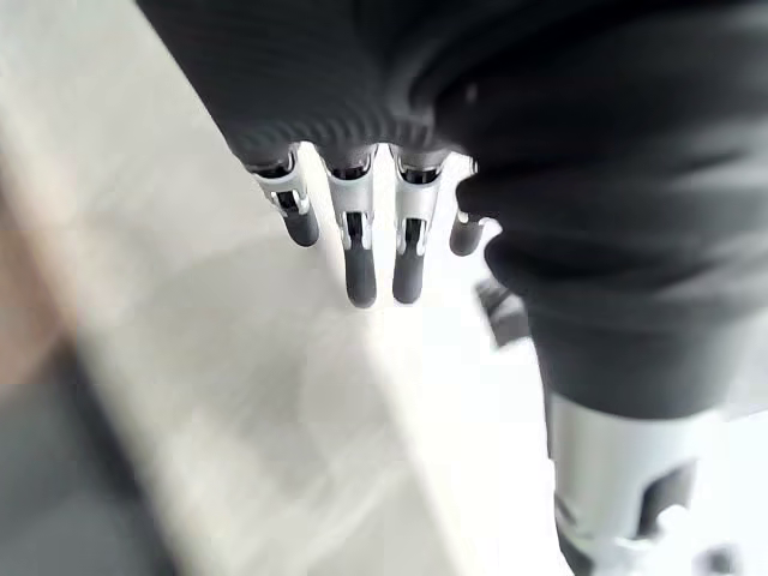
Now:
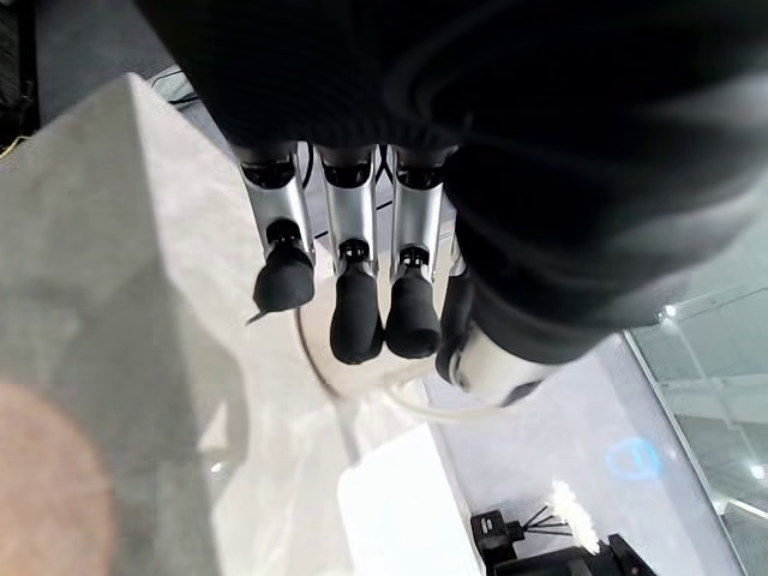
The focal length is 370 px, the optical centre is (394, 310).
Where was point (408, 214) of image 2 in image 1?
moved
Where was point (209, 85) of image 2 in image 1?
on the gripper
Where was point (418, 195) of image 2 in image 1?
on the gripper
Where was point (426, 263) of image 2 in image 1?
on the gripper
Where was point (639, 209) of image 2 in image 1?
on the gripper
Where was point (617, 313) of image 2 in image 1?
on the gripper
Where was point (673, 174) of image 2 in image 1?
on the gripper
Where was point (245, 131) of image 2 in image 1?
on the gripper
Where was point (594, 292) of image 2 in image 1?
on the gripper
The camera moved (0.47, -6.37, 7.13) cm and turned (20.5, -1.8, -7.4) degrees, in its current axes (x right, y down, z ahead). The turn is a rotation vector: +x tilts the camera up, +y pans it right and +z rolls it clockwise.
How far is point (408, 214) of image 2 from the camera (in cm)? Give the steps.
In image 1: it moved, so can't triangulate
Depth ≈ 12.7 cm
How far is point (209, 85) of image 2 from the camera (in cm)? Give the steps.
In image 1: it moves with the camera, so can't triangulate
Depth ≈ 6.2 cm
